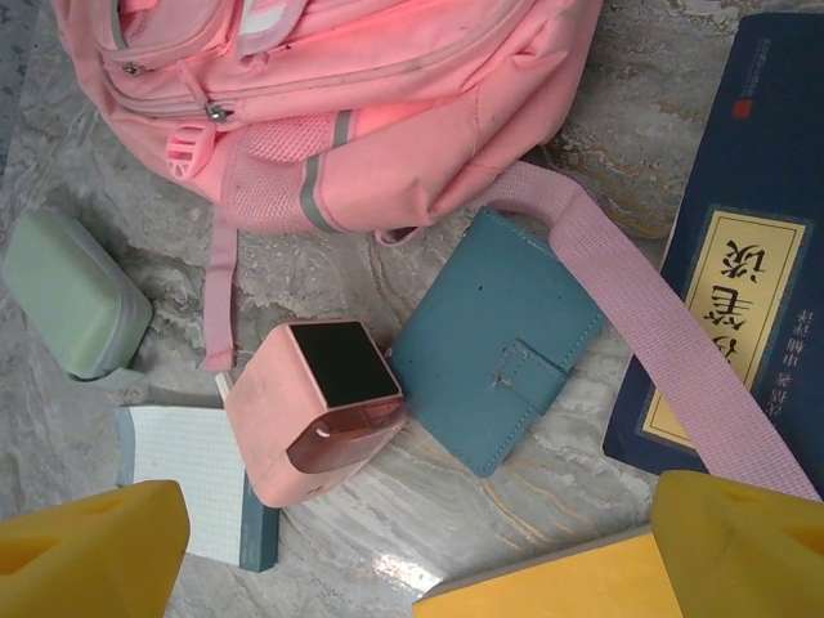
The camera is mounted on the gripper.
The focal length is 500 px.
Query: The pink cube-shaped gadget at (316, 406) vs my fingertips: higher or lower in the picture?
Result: The pink cube-shaped gadget at (316, 406) is higher in the picture.
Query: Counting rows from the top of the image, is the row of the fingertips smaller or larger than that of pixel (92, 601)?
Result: The row number is smaller for the fingertips.
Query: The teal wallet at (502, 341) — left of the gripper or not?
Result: no
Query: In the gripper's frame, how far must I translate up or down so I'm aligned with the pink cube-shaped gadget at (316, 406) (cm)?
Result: Move 5.6cm down.
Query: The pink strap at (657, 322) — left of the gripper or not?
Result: no
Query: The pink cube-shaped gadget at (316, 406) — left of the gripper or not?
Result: yes
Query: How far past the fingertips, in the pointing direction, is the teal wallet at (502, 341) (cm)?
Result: 12.8cm or so.
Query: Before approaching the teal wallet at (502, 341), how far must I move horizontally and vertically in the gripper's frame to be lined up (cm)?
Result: Shift 3.9cm right and 3.7cm down.
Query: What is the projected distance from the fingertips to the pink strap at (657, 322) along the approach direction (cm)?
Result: Roughly 9.5cm ahead of the tips.
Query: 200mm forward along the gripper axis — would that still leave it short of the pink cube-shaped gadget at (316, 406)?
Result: no
